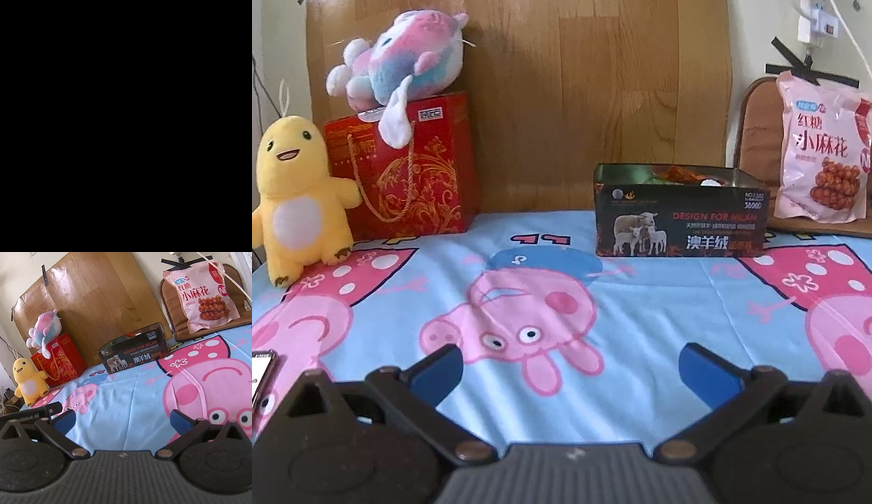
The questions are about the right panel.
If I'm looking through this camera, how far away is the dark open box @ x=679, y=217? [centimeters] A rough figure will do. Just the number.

35

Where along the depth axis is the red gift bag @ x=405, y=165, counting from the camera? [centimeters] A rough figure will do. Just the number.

43

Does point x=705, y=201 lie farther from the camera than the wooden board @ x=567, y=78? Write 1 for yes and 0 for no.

0

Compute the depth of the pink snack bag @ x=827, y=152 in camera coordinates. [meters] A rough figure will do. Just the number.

0.39

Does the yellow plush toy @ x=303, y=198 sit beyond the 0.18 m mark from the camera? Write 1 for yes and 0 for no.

1

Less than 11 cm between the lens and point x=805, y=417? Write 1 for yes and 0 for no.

1

